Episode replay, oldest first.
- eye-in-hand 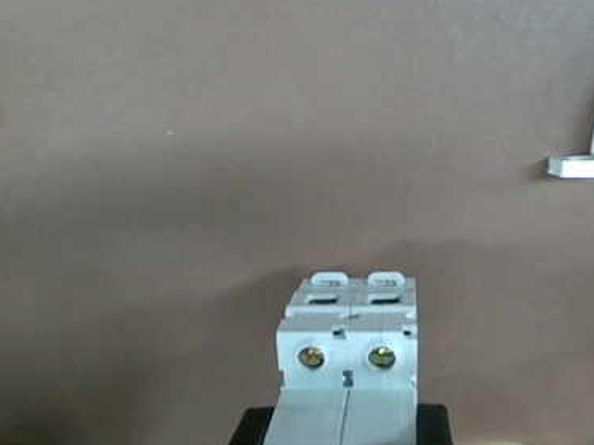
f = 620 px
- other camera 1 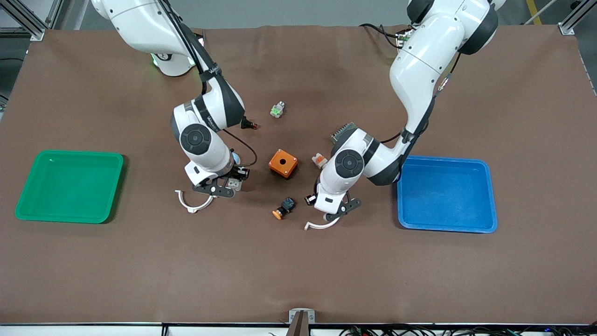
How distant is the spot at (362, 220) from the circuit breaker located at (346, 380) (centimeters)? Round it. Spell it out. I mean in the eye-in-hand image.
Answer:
eight centimetres
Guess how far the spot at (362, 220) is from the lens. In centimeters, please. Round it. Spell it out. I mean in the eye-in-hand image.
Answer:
twenty-two centimetres
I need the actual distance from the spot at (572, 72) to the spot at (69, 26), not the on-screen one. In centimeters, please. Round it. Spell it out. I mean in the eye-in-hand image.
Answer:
eighteen centimetres
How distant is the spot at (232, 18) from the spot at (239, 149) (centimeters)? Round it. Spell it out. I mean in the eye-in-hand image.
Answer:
five centimetres
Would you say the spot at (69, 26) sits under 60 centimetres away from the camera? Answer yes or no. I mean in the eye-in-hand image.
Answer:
yes
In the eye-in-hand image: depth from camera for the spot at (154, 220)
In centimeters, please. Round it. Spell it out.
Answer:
twenty-four centimetres
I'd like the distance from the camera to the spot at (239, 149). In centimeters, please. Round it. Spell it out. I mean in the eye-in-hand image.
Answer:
twenty-three centimetres
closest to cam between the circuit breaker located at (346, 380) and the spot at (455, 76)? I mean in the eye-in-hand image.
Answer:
the circuit breaker located at (346, 380)
